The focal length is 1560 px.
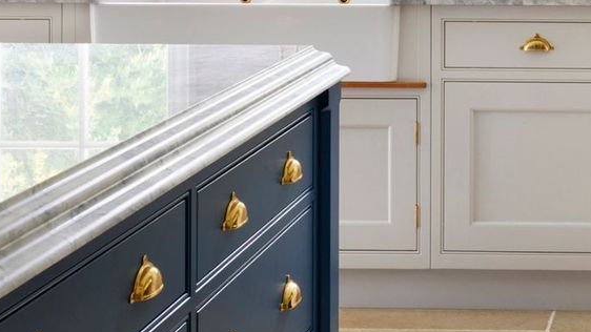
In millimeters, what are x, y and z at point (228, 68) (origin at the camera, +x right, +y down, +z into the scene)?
(-95, -139, 2246)

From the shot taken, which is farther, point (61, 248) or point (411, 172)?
point (411, 172)

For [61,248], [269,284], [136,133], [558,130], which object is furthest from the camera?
[558,130]

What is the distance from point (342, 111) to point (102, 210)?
8.67 feet

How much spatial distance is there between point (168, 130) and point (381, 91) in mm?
2394

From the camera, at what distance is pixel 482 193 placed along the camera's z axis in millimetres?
4119

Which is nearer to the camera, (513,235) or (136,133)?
(136,133)

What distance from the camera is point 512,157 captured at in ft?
13.4

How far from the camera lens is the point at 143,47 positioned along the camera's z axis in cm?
256

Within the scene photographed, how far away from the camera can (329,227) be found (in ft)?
8.22

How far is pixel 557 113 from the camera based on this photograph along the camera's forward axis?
4.05 m

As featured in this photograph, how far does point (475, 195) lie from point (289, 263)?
6.13 ft

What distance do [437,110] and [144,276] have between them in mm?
2526

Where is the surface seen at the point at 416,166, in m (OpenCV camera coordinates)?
(0.32, 0.00, 4.12)

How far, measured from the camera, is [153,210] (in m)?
1.68

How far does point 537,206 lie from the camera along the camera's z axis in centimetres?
409

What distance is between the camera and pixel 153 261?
1687mm

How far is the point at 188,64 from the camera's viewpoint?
232cm

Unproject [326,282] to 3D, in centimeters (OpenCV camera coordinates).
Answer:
(5, 19, 251)

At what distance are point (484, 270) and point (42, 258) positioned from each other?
2980 mm

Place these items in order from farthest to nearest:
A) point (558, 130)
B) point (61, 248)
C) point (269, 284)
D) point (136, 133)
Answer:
point (558, 130) > point (269, 284) > point (136, 133) > point (61, 248)

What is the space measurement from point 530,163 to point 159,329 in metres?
2.49

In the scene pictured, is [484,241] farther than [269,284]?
Yes
